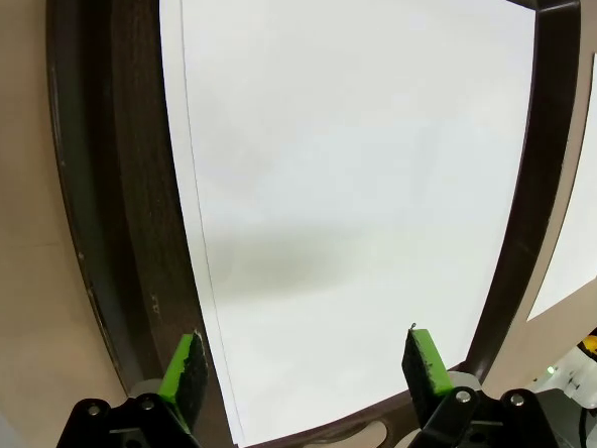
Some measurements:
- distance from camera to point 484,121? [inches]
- Point 484,121 sits about 7.6 inches away.
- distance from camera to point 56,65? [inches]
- Point 56,65 sits about 3.8 inches away.
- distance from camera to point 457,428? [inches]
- Point 457,428 sits about 3.0 inches away.
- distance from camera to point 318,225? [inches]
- Point 318,225 sits about 7.0 inches away.
